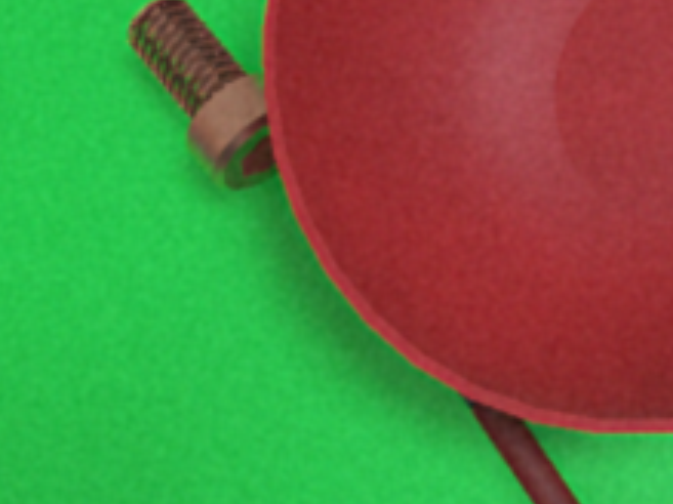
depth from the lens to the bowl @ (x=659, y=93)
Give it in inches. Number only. 13.8
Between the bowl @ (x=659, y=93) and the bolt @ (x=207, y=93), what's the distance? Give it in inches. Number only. 4.6
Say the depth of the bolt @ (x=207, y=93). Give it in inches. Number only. 15.0
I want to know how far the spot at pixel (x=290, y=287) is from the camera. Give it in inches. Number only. 15.5
